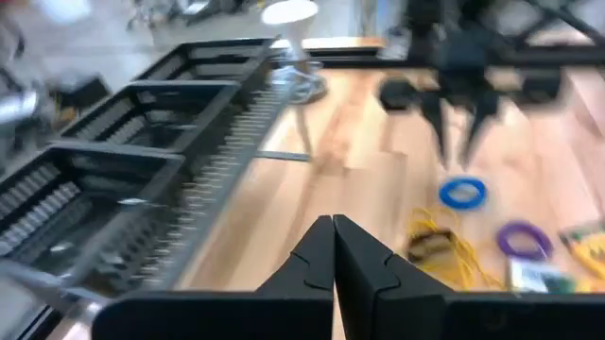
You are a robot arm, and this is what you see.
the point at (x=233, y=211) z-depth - 450 mm
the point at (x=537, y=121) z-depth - 479 mm
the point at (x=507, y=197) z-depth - 387 mm
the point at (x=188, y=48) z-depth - 437 mm
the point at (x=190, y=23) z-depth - 4405 mm
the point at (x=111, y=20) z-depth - 5026 mm
